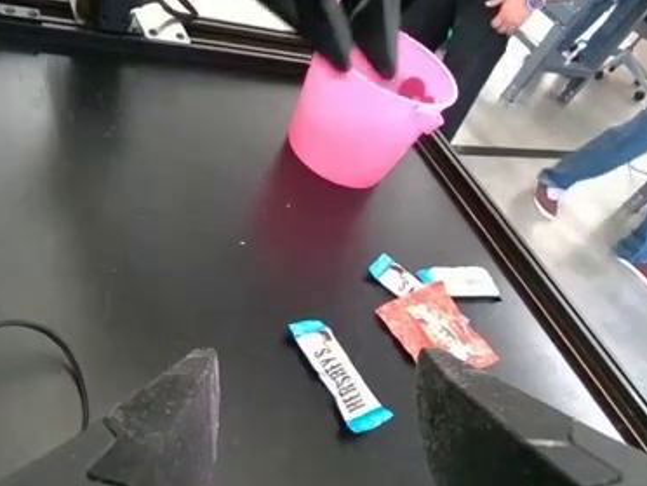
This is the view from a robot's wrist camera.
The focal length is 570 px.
Question: How far would the fingers have to move in a straight line to touch the red packet? Roughly is fine.
Answer: 0.38 m.

